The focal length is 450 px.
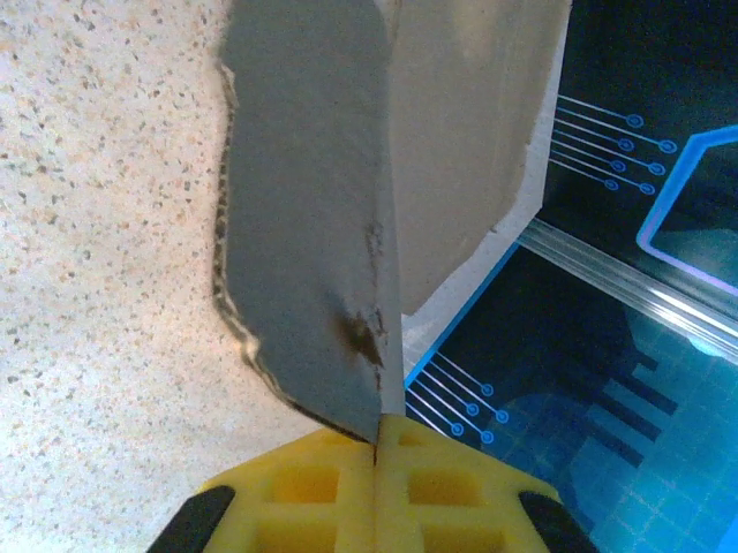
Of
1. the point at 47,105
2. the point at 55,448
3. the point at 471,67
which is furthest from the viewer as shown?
the point at 471,67

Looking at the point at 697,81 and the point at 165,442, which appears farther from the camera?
the point at 697,81

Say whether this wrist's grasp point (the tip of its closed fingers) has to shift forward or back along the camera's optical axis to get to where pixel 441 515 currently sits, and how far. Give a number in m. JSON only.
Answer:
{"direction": "back", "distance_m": 0.035}

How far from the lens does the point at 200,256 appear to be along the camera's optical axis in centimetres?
23.7

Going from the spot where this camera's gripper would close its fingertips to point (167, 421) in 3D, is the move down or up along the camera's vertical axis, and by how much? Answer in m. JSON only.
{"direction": "down", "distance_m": 0.060}

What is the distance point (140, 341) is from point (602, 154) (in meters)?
0.525

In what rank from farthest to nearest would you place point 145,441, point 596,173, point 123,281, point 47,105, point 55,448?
point 596,173, point 145,441, point 55,448, point 123,281, point 47,105

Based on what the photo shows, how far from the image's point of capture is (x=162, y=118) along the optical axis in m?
0.183

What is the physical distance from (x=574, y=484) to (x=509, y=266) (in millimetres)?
334

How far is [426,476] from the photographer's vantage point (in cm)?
7.1

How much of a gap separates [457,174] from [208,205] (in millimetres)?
256

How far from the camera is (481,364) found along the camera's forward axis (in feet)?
2.274

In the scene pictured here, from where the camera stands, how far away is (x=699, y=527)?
54.4 cm

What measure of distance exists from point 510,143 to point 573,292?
1.089ft

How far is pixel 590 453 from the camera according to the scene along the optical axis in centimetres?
60.6

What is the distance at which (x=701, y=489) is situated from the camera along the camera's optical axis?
559 millimetres

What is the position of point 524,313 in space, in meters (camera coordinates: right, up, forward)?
(0.245, -0.060, 0.708)

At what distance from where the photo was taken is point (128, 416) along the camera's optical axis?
0.854ft

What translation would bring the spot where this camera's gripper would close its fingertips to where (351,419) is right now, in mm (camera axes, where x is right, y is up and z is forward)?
(-5, 8, -11)

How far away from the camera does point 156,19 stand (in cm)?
16.2

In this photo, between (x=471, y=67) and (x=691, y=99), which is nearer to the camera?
(x=471, y=67)

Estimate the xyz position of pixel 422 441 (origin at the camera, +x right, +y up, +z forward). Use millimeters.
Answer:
(9, -29, 77)

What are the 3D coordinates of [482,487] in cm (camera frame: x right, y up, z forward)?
(1.6, -3.1, 6.4)

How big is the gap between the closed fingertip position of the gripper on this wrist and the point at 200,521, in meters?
0.044

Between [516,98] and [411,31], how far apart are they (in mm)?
196

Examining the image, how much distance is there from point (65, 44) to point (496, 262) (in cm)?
59.9
